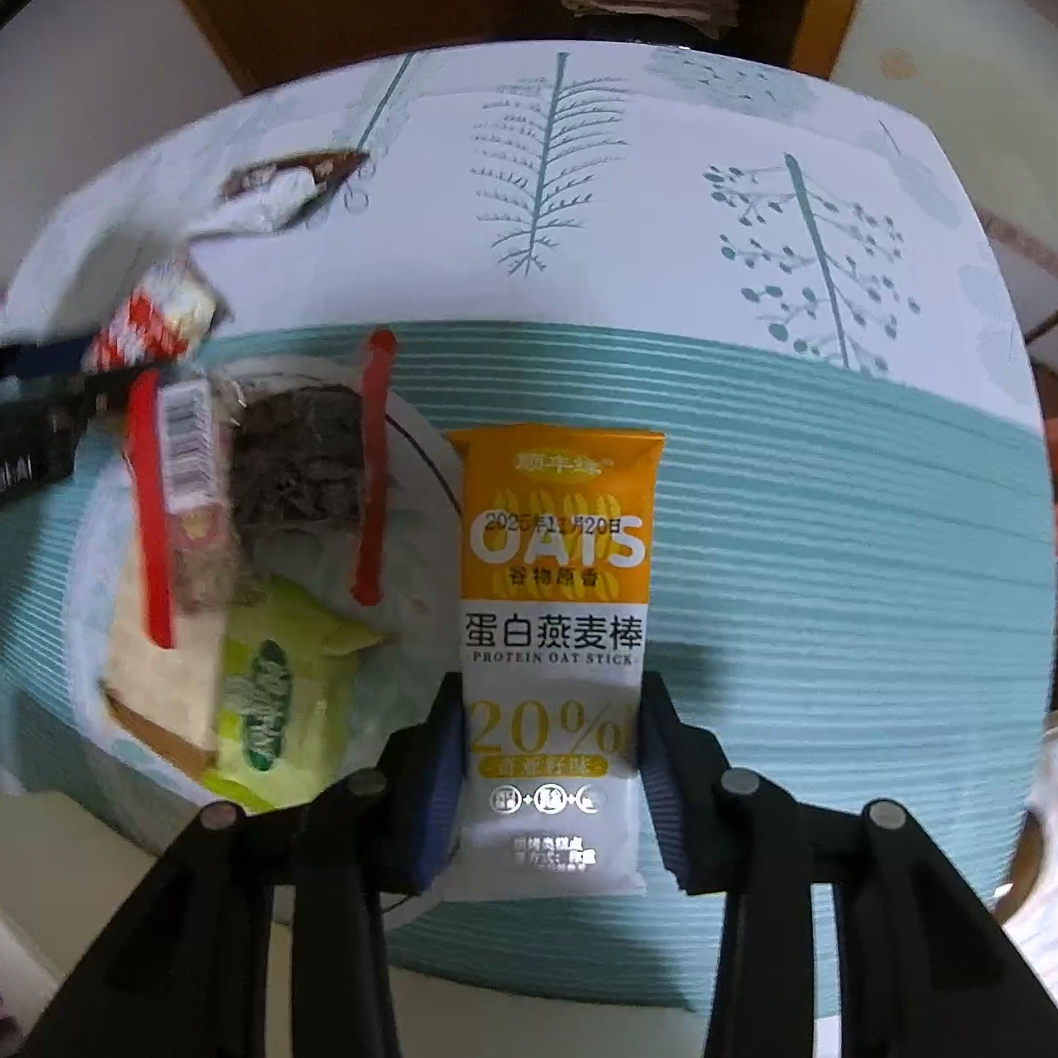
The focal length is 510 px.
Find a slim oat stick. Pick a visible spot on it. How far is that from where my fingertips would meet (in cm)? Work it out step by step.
Where the fingertips would meet: at (554, 693), depth ≈ 12.9 cm
Slim oat stick: at (556, 613), depth ≈ 10.6 cm
Ahead = object depth - fingertip depth = 10.6 - 12.9 = -2.3 cm
Right of the fingertips ≈ 0.0 cm
Down from the fingertips ≈ -2.4 cm
Total distance = √(ahead² + right² + down²) = √((-2.3)² + 0.0² + (-2.4)²) = 3.3 cm
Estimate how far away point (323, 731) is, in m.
0.116
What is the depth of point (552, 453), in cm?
10.9
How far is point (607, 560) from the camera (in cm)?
10.8
